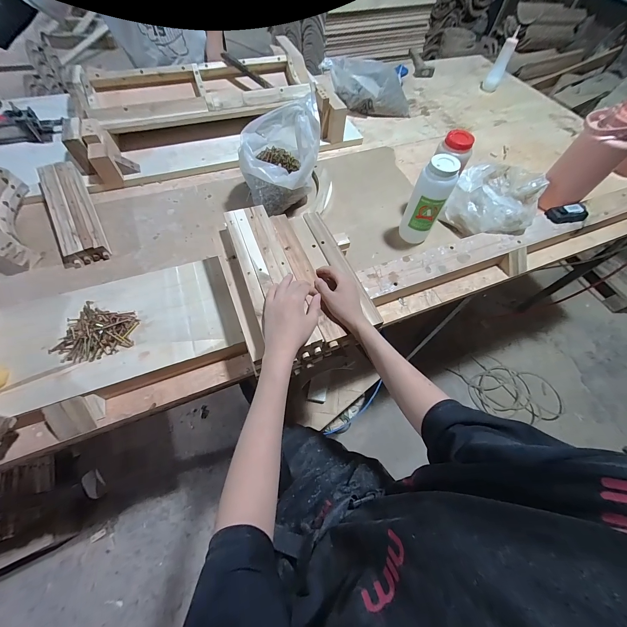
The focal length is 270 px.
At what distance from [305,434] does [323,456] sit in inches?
3.90

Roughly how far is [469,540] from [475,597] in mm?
31

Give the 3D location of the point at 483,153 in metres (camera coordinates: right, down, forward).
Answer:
(0.635, -0.599, 1.002)

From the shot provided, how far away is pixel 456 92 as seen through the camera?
1195 mm

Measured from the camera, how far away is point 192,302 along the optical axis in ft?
1.886

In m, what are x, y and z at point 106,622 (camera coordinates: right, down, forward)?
(-0.723, 1.077, 0.933)

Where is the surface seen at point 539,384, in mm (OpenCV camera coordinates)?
(1193, 377, 1412)

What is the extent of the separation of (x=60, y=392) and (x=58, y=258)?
388mm

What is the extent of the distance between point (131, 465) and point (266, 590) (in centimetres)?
126.4

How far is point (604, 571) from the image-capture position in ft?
0.446

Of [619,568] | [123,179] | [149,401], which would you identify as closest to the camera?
[619,568]

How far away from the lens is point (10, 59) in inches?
65.09

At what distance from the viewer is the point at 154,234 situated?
0.715 meters

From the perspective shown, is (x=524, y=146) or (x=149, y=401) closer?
(x=149, y=401)

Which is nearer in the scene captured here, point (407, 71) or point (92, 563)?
point (92, 563)

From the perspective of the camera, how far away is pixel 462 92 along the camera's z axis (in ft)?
3.924

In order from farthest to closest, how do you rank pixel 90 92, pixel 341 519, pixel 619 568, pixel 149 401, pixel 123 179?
pixel 90 92
pixel 123 179
pixel 149 401
pixel 341 519
pixel 619 568

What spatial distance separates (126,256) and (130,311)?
214mm

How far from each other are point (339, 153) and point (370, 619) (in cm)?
109.7

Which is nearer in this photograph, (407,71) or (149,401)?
(149,401)

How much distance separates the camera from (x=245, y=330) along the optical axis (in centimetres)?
45.4

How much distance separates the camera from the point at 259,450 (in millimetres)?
298

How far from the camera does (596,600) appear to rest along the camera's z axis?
0.429 ft
